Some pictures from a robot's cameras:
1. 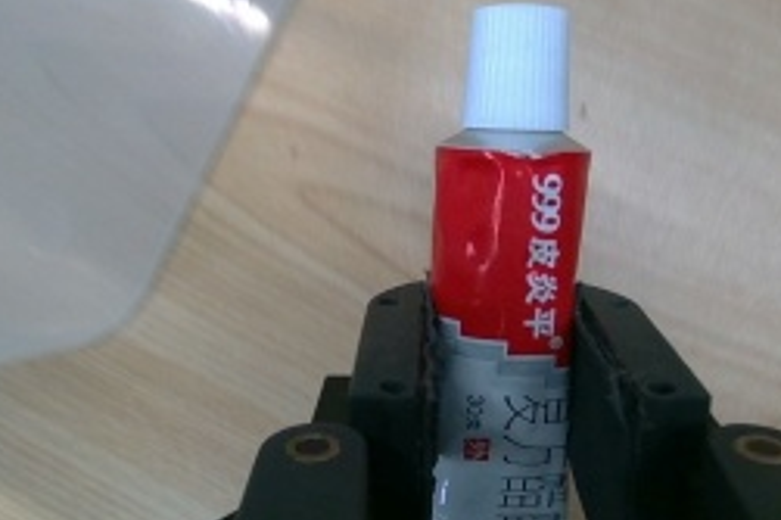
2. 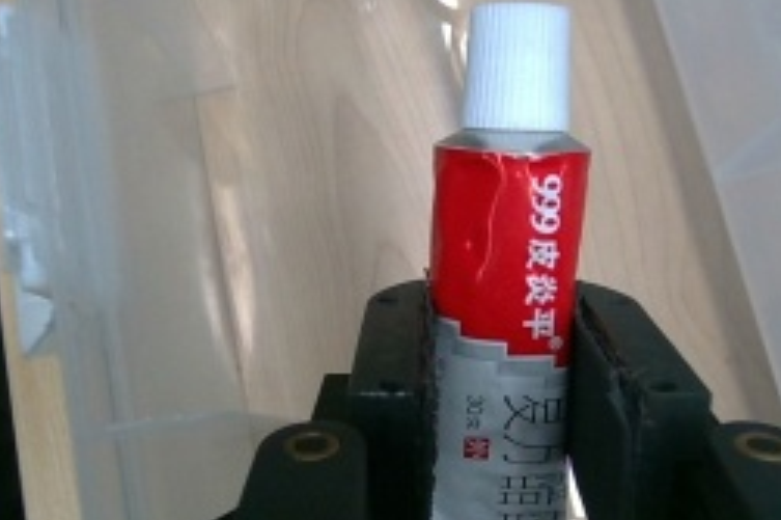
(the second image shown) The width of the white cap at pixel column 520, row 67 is 0.5 inches.
